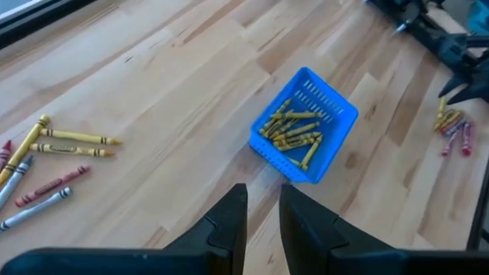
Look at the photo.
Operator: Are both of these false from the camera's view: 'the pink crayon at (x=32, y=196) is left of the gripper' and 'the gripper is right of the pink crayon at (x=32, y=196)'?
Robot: no
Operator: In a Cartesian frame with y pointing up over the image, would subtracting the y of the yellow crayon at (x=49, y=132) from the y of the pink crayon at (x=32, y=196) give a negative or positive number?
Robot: negative
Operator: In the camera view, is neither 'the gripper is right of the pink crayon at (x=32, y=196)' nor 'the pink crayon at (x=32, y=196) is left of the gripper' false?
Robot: yes
